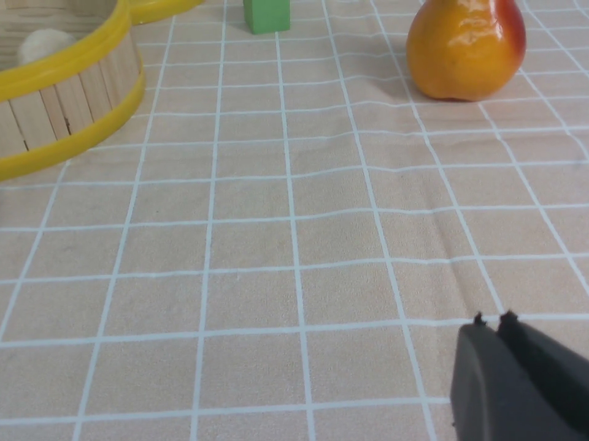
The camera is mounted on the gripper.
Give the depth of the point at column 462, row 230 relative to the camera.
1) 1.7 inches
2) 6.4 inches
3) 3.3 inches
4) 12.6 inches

4

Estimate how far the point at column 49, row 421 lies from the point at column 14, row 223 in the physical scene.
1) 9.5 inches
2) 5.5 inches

2

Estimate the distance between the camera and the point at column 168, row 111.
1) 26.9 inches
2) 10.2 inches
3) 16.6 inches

3

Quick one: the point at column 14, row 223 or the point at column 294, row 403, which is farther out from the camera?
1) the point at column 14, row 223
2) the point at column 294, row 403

1

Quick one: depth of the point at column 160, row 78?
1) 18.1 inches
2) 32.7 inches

1

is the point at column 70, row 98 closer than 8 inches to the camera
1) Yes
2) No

2

